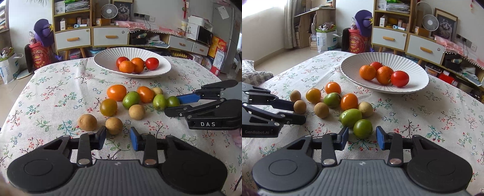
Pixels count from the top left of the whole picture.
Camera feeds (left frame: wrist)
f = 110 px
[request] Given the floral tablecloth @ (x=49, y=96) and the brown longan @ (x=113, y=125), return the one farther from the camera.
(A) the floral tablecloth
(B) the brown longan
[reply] (A) the floral tablecloth
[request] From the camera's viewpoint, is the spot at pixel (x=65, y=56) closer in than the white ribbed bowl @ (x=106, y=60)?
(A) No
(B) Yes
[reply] (A) No
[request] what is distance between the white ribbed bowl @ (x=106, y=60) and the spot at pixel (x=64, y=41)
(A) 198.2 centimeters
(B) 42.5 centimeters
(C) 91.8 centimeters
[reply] (C) 91.8 centimeters
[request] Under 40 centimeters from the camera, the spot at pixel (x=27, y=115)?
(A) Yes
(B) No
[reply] (A) Yes
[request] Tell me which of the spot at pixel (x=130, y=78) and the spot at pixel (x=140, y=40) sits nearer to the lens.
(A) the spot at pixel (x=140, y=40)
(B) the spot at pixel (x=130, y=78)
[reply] (B) the spot at pixel (x=130, y=78)
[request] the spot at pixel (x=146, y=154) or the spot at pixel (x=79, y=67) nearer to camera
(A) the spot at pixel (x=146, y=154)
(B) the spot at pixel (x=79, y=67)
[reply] (A) the spot at pixel (x=146, y=154)
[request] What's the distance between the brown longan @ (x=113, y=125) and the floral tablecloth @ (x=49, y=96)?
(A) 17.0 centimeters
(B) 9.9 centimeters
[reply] (A) 17.0 centimeters
